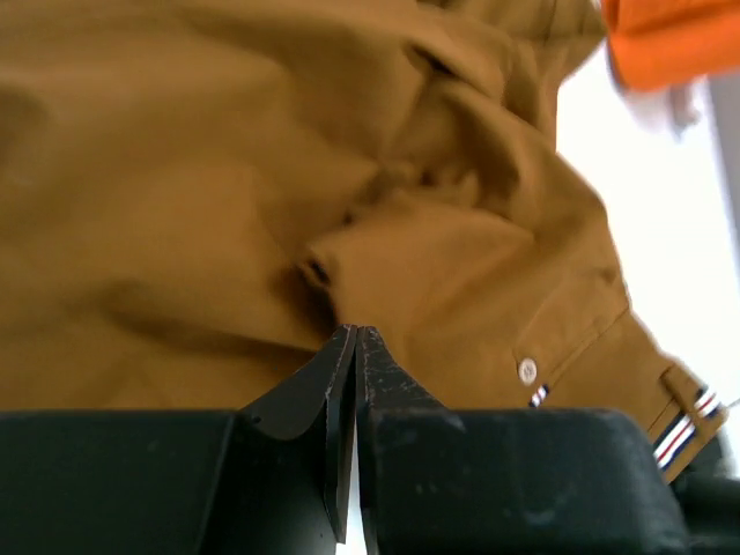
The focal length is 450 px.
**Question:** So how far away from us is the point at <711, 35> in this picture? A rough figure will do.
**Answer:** 41 cm

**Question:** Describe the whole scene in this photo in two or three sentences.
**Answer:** A brown garment with a striped trim at one edge lies on a white surface and fills much of the view. The dark jaws of a gripper reach in from the bottom, and a blurry orange object shows in the top right corner.

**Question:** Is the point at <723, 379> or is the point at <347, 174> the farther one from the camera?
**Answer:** the point at <723, 379>

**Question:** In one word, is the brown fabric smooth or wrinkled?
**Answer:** Wrinkled

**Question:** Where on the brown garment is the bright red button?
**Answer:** The button visible on the garment is pale, not bright red, and it is near the lower right.

